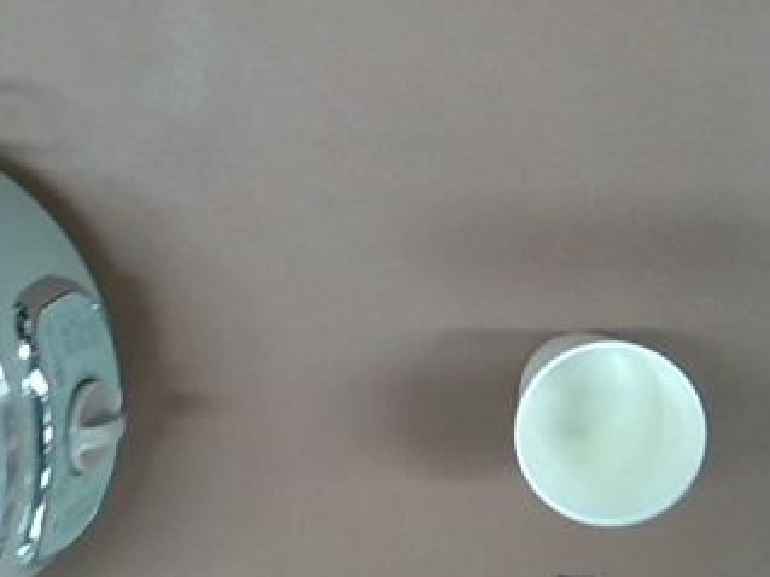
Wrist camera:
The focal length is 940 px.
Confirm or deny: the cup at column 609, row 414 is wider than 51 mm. yes
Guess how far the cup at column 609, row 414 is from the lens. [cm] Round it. The cup at column 609, row 414 sits about 39 cm away.
